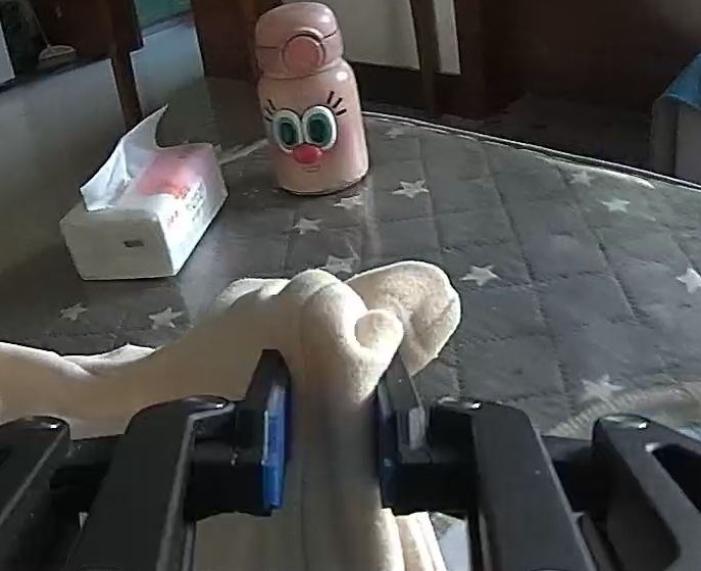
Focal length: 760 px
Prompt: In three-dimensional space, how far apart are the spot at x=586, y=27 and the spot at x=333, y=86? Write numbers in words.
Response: One hundred ninety-one centimetres

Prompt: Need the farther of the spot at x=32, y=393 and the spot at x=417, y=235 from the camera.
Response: The spot at x=417, y=235

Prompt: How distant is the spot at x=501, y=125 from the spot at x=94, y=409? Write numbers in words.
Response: Two hundred thirty centimetres

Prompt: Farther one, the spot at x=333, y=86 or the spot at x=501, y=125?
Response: The spot at x=501, y=125

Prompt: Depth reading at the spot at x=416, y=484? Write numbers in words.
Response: Ten centimetres

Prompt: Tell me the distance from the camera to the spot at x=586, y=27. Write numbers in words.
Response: Two hundred twenty-one centimetres

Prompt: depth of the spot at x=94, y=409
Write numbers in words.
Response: Twenty-two centimetres

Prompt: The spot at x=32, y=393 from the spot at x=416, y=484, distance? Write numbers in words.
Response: Twenty centimetres

